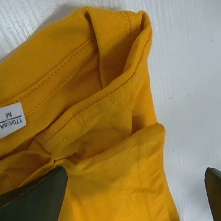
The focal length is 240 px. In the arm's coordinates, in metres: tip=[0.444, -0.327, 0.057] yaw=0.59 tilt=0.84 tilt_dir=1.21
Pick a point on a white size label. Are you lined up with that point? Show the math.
White size label: at (8, 119)
Going straight down, the gripper lands at: (115, 162)
Offset right in the picture ≈ -0.057 m
Offset up in the picture ≈ 0.042 m
Picture right, in the arm's axes = (cos(yaw), sin(yaw)) = (cos(0.59), sin(0.59)) = (0.831, 0.556)
Picture up, in the arm's axes = (-sin(yaw), cos(yaw)) = (-0.556, 0.831)
Move = offset right × picture right + offset up × picture up = -0.057 × (0.831, 0.556) + 0.042 × (-0.556, 0.831) = (-0.071, 0.003) m
Goal = tip + move = (0.444, -0.327) + (-0.071, 0.003) = (0.373, -0.324) m
Distance to move = √((-0.071)² + 0.003²) = 0.071 m
Lined up (within 0.02 m)? 0.071 ≥ 0.02, so no
